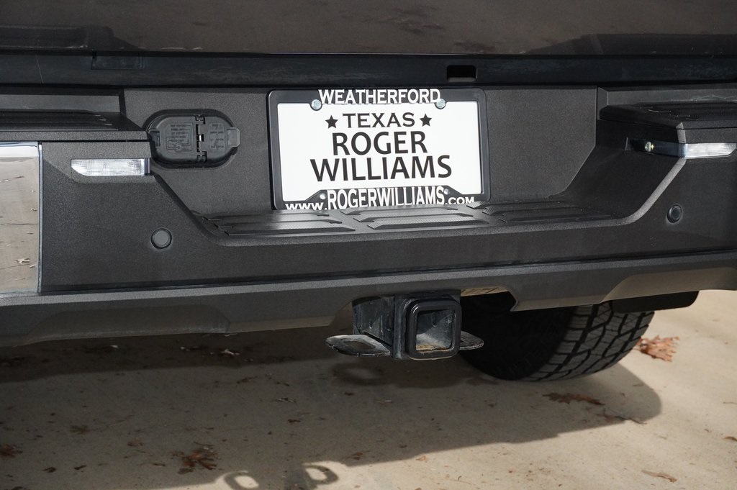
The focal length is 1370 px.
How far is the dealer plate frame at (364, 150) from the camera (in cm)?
181.5
